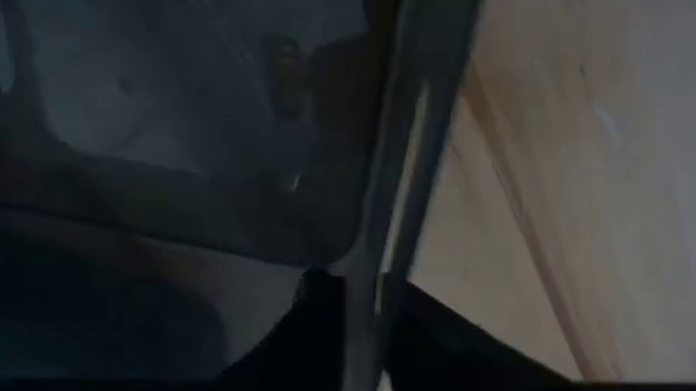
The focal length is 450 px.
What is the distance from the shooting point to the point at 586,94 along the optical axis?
0.139 metres

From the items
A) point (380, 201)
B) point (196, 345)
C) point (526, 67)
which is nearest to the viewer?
point (526, 67)

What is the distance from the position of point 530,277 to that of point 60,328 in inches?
6.68

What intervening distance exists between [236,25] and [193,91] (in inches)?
1.05

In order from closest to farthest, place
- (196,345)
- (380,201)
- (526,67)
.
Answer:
(526,67) < (380,201) < (196,345)

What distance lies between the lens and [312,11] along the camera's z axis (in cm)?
13.8

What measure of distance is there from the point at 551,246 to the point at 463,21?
8.2cm

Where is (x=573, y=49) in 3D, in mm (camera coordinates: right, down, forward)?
(65, -42, 134)

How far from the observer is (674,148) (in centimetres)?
14.2

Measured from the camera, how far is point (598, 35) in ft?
0.434

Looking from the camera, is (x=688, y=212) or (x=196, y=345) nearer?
(x=688, y=212)

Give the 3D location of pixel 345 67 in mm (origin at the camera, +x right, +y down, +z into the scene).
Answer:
(-1, -40, 144)

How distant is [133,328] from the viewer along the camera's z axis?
170 millimetres

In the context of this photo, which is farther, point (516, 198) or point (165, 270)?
point (165, 270)

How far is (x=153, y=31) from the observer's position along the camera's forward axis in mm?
145

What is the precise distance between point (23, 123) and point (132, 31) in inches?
2.32

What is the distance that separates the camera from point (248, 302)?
18.4cm

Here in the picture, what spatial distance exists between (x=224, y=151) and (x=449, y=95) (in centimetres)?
7.8

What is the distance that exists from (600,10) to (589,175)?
1.92 inches

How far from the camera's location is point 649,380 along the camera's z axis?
6.96 inches

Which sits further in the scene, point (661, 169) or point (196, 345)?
point (196, 345)

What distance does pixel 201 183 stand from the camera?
16.5 cm

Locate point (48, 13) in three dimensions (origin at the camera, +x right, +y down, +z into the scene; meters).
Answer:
(-0.098, -0.060, 0.146)
